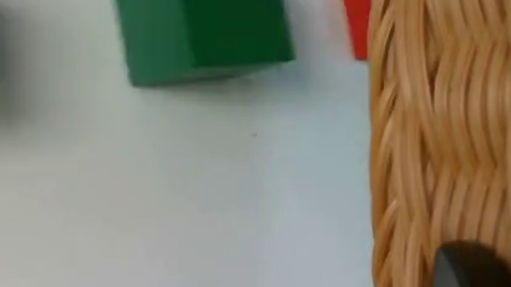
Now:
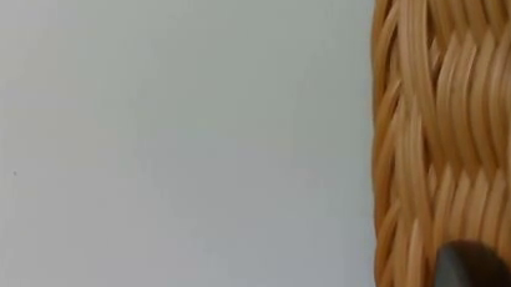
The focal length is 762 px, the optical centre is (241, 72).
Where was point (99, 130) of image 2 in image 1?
out of view
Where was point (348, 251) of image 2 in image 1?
out of view
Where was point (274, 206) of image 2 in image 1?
out of view
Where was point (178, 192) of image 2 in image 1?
out of view
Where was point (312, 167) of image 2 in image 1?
out of view
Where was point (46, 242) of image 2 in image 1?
out of view
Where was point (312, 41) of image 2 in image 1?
out of view
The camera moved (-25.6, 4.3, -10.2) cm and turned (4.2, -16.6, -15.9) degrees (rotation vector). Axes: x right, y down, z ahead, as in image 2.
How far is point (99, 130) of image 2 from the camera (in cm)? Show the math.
Same point in image 1: out of view, so can't triangulate
Estimated depth ~ 28.0 cm
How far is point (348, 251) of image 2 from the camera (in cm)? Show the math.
Same point in image 1: out of view, so can't triangulate
Estimated depth ~ 31.2 cm
